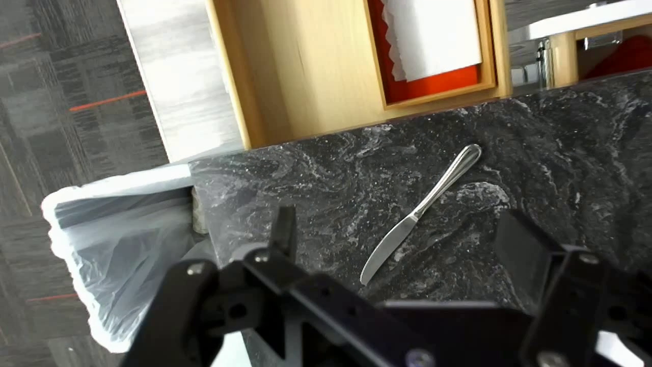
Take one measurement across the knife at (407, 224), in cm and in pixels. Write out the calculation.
Real span ≈ 22.5 cm
Endpoints: (360, 277), (478, 145)
Span in the image = √((478 - 360)² + (277 - 145)²) = 177 px
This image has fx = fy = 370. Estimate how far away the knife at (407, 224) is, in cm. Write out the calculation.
Distance from the camera = focal length × real span / span in the image = 370 × 22.5 / 177 = 47.0 cm
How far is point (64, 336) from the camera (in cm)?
181.9
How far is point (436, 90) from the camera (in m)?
0.558
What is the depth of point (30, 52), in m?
1.426
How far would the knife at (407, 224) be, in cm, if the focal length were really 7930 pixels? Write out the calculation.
Distance from the camera = focal length × real span / span in the image = 7930 × 22.5 / 177 = 1008.1 cm
